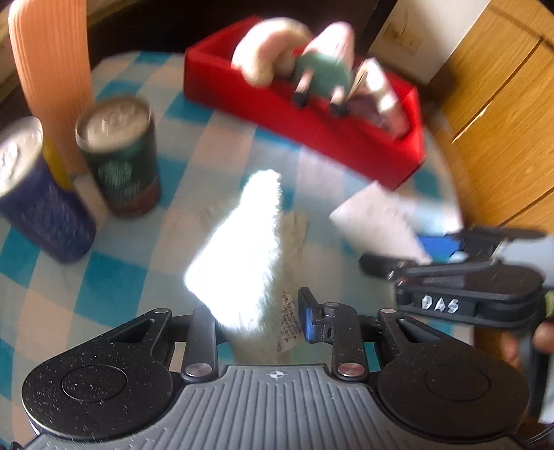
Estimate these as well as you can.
Query: The surface at column 474, row 175 is how far from the camera?
Result: Estimated at 0.643 m.
Query: Is the surface at column 136, row 134 less than 0.21 m from the camera?
Result: Yes
Query: quick q: the surface at column 265, row 94 under 0.1 m from the cam?
Result: No
Query: which of the surface at column 123, row 126 and the surface at column 235, row 422 does the camera see from farther away
Result: My answer is the surface at column 123, row 126.
